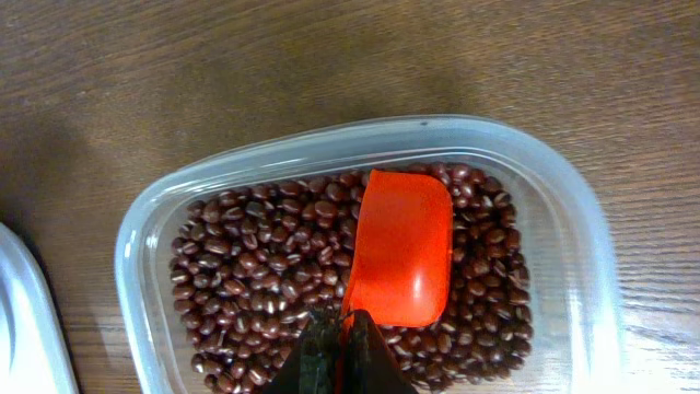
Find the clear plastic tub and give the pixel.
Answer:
(148, 220)

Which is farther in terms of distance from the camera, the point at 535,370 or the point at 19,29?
the point at 19,29

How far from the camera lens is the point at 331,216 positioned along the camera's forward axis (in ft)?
0.43

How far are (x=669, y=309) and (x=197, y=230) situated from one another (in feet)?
0.66

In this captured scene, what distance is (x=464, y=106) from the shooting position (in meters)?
0.16

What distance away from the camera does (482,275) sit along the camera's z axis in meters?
0.14

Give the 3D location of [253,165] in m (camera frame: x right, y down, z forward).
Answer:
(-0.031, -0.010, 0.118)

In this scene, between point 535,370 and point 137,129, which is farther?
point 137,129

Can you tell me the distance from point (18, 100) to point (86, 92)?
2.26 inches

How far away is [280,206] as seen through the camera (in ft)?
0.44

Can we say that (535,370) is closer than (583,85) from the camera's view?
No

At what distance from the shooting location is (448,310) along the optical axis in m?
0.14

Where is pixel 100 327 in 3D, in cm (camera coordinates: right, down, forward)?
(-16.7, 8.9, 23.8)

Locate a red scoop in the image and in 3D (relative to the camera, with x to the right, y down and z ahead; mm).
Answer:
[401,246], at (17, 15, 108)

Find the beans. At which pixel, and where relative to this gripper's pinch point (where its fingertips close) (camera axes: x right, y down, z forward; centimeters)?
[257,268], offset (-3.5, -0.7, 4.4)

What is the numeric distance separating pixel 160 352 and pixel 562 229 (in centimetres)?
14.7

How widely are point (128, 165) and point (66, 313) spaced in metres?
0.12

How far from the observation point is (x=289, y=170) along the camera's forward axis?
0.379 feet

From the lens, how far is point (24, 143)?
23.3cm

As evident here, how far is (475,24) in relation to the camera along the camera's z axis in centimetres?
15.7
